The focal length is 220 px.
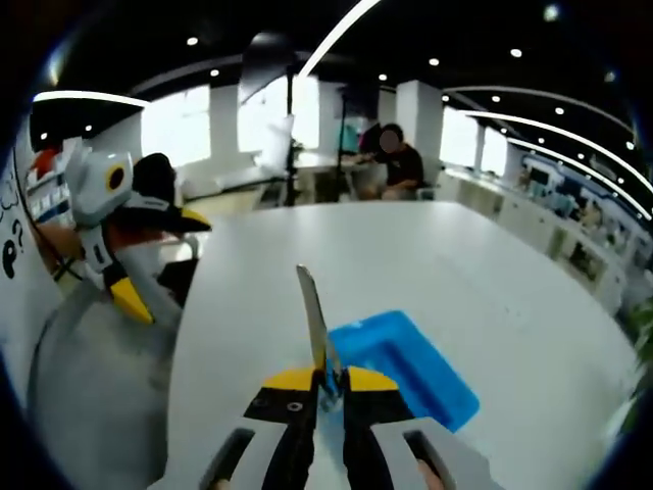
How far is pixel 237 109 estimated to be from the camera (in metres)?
3.06

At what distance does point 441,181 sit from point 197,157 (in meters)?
4.34

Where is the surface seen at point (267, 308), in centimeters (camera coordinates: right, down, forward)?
(-10.0, 7.8, 34.3)

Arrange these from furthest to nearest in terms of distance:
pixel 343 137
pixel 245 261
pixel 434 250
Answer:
pixel 343 137 → pixel 434 250 → pixel 245 261

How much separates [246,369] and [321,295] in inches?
7.17

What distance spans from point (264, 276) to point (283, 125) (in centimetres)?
66.0

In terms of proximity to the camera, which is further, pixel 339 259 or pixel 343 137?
pixel 343 137

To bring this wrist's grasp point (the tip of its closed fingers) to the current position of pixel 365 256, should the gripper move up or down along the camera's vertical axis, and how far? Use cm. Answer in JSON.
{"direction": "up", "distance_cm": 7.2}

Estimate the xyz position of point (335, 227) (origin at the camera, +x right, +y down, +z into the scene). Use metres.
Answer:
(0.019, -0.101, 0.636)

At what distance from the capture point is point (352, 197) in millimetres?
2309

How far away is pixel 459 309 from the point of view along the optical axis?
341 millimetres

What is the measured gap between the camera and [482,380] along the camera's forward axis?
8.47 inches

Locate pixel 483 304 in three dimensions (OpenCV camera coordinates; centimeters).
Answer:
(30.9, 8.7, 34.9)

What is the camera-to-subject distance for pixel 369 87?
1.29m

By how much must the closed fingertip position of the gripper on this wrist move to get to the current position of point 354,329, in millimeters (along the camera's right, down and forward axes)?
(27, 20, 128)

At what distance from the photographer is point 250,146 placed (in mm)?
3522

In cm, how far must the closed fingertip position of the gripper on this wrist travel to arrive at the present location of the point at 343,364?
15.1

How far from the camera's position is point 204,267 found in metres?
0.43

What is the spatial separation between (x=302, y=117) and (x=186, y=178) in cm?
256.9

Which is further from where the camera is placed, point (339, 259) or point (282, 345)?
point (339, 259)

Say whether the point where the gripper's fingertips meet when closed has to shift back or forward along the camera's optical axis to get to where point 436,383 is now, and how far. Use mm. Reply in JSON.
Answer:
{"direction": "forward", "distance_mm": 78}

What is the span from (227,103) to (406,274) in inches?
173.50

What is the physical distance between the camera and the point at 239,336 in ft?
0.95

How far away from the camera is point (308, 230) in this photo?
614 millimetres

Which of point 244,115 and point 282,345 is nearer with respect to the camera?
point 282,345

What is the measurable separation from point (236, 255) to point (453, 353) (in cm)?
48.6

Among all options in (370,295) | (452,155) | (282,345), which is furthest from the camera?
(452,155)
